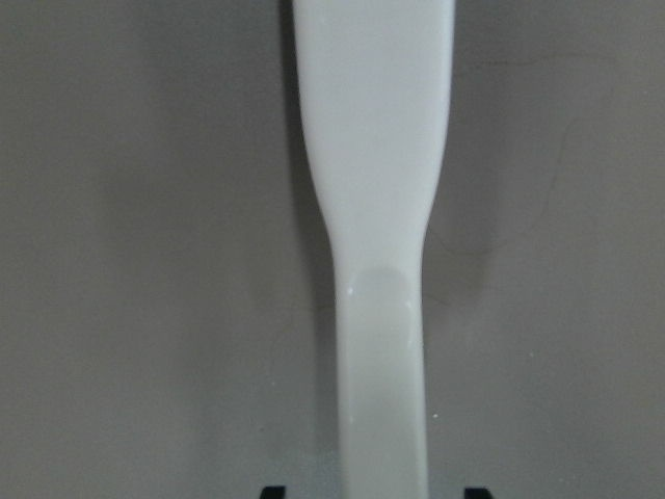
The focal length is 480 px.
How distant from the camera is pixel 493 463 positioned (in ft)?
0.712

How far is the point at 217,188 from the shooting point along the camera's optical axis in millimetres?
179

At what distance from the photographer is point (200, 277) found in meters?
0.188

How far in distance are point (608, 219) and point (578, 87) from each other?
0.172 feet

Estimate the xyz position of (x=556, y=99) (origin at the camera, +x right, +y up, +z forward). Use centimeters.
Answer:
(8.0, 5.4, 17.3)

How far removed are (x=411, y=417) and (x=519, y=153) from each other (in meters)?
0.103

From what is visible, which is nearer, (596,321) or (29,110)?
(29,110)

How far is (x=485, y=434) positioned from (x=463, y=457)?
0.050 ft

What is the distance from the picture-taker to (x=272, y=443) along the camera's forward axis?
0.691ft

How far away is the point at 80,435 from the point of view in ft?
0.677

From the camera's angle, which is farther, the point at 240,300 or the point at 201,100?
the point at 240,300

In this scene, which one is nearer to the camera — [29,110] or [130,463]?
[29,110]

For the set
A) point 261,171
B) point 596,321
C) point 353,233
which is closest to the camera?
point 353,233

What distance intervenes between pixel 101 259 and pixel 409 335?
12.0cm

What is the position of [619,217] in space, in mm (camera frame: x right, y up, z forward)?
(111, 12, 186)

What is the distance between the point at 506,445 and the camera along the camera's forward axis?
215 mm

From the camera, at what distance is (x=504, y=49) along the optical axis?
0.549ft

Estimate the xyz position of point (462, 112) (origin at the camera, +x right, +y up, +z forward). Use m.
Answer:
(0.047, 0.049, 0.173)

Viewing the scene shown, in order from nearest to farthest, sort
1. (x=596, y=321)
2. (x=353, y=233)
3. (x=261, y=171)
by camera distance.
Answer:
(x=353, y=233) < (x=261, y=171) < (x=596, y=321)

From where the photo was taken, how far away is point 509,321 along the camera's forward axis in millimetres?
198

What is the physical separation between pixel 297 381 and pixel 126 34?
0.145 meters

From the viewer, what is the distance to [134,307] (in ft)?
0.625

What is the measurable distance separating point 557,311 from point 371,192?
0.339ft
